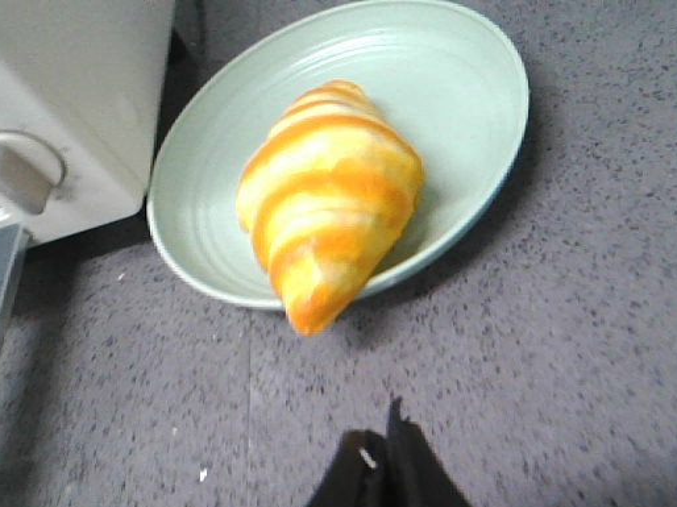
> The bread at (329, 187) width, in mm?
~71 mm.
